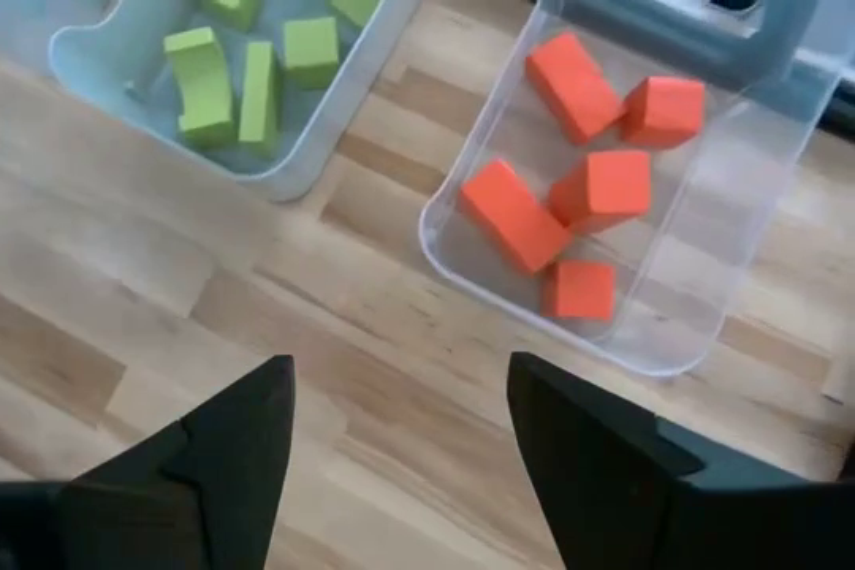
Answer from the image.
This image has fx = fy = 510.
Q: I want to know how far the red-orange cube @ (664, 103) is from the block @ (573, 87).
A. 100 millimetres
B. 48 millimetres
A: B
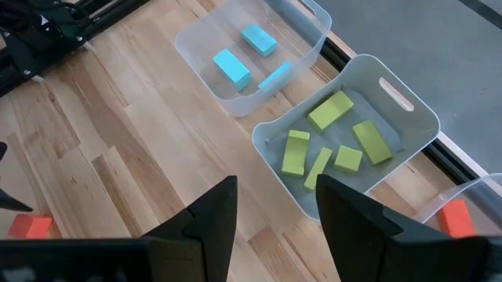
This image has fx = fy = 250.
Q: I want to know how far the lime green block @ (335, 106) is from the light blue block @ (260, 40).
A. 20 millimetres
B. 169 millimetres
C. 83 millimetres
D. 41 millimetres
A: B
